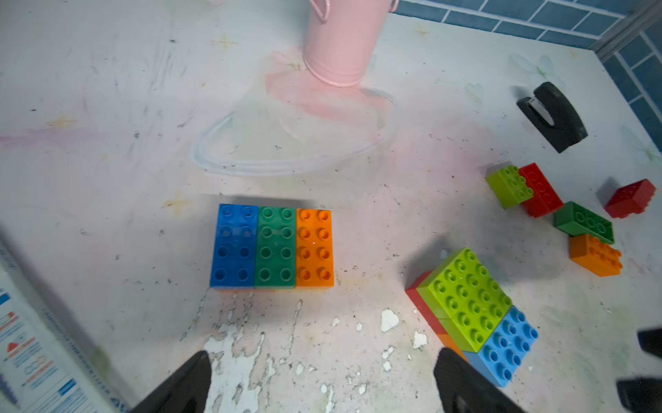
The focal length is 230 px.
Along the camera's depth axis, the blue brick at (x=233, y=264) relative to the black stapler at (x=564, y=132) is closer.
The orange brick at (x=313, y=220) is the target; the vertical direction the black stapler needs to travel in the image is down.
Against the green brick at (x=277, y=221), in depth from the camera, the black stapler is farther.
Along the camera's depth axis, the orange brick at (x=313, y=220) relative to the black stapler is closer.
Vertical direction in the photo, the black stapler to the blue brick at (x=233, y=264): down.
To place the green brick at (x=277, y=221) at the black stapler, the robot would have to move it horizontally to the right in the image.
If the robot picked up the orange brick at (x=313, y=220), it would carry it to the black stapler by moving it to the right in the frame.
